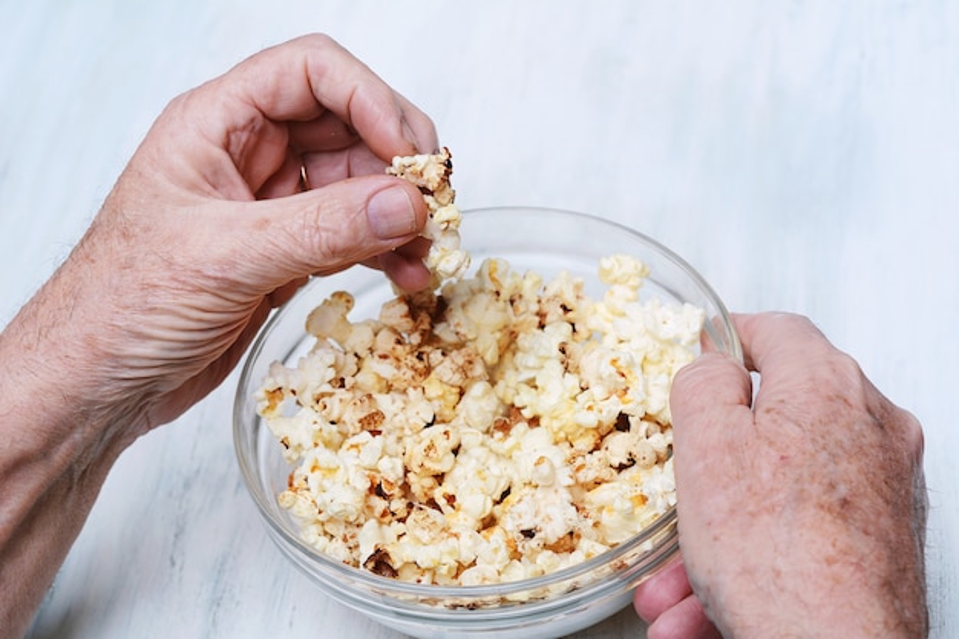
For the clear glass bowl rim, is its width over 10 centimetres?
Yes.

